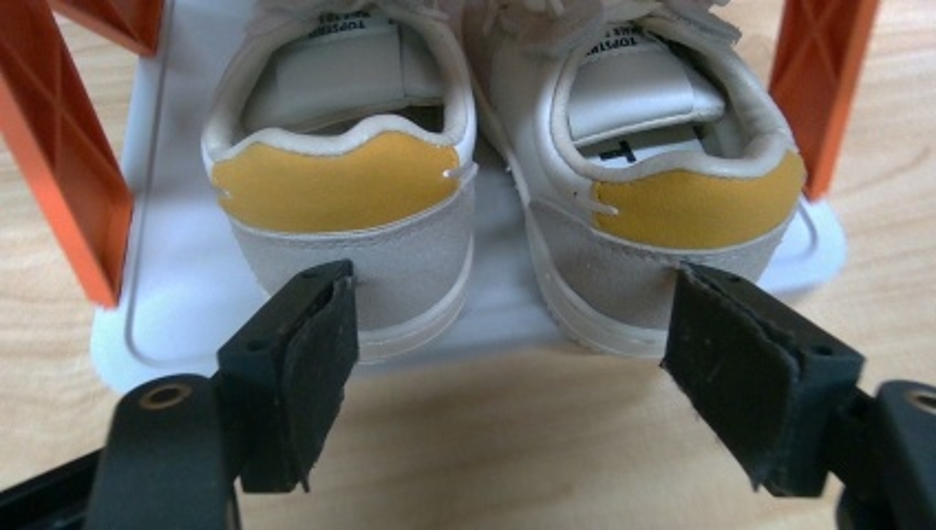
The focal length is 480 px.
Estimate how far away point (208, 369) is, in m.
0.138
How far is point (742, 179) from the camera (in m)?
0.088
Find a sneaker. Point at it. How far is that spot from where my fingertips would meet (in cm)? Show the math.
Where the fingertips would meet: at (509, 297), depth ≈ 11.4 cm
Sneaker: at (323, 149), depth ≈ 9.3 cm
Ahead = object depth - fingertip depth = 9.3 - 11.4 = -2.1 cm
Right of the fingertips ≈ -3.8 cm
Down from the fingertips ≈ -3.0 cm
Total distance = √(ahead² + right² + down²) = √((-2.1)² + (-3.8)² + (-3.0)²) = 5.3 cm
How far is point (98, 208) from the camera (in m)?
0.142
